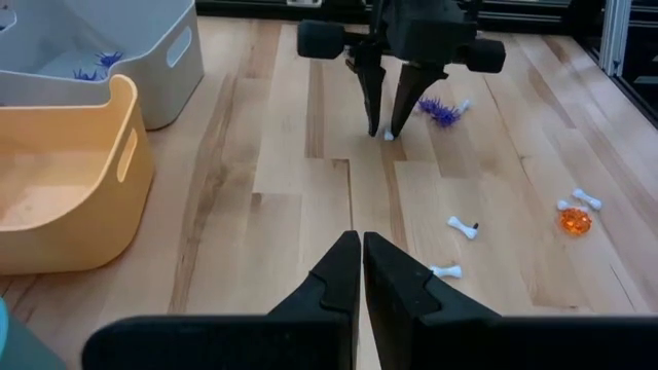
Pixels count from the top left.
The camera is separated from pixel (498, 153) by 34.1 cm.
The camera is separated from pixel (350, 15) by 49.7 cm.
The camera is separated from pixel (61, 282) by 23.3 cm.
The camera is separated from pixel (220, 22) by 47.7 cm.
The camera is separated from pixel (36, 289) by 22.9 cm.
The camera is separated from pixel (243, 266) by 25.0 cm.
